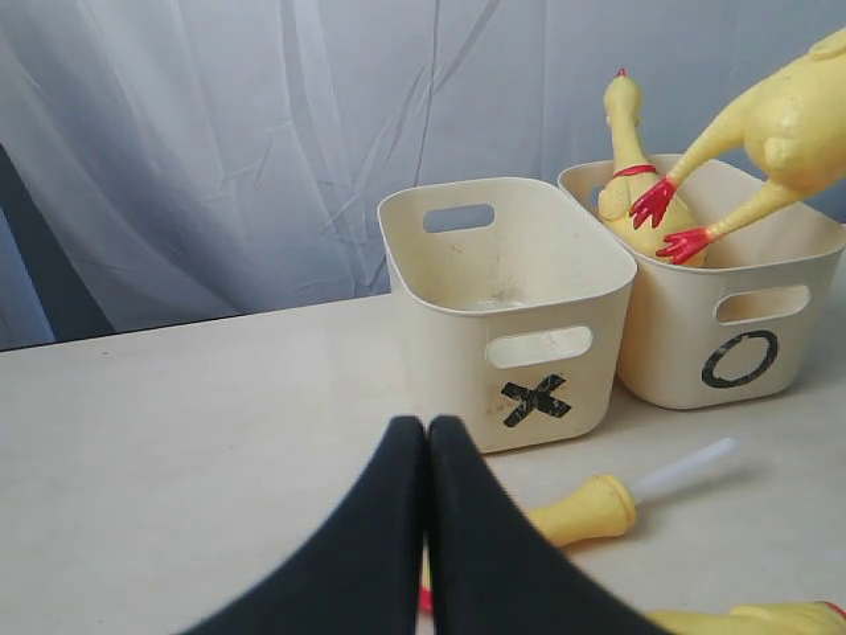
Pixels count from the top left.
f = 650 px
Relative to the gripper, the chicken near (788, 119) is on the right.
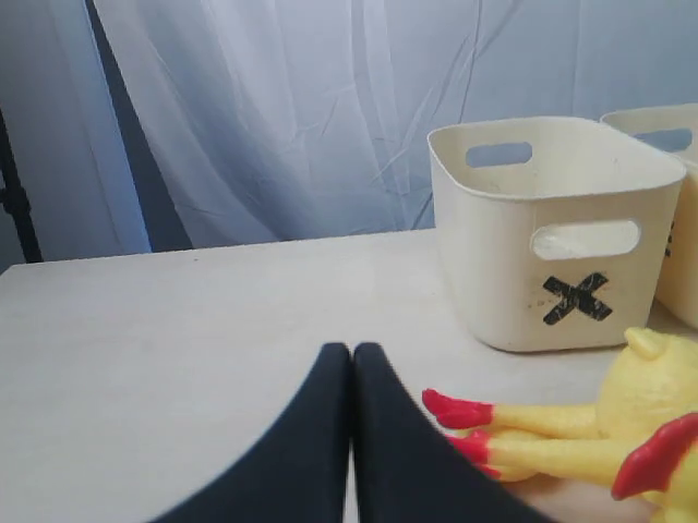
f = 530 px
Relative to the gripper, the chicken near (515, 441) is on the right.
